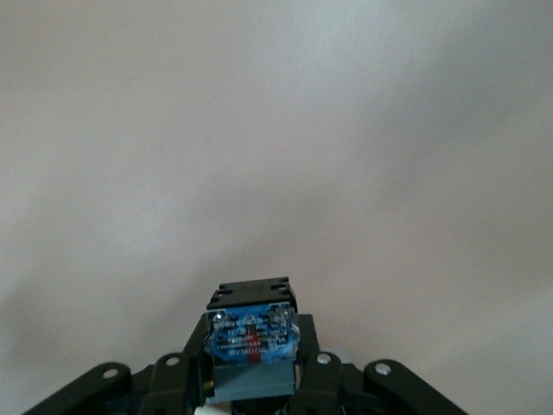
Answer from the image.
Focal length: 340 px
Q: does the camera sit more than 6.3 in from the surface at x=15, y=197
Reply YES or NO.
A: YES
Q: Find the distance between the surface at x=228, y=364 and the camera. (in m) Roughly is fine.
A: 0.13 m.
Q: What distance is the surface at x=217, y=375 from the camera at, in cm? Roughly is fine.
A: The surface at x=217, y=375 sits about 13 cm away.
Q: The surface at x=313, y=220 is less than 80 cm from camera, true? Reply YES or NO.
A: YES
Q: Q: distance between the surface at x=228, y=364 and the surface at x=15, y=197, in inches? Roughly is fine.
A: Around 14 in, point to point.
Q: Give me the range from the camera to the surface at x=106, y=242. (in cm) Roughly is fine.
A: I'd say 36 cm.
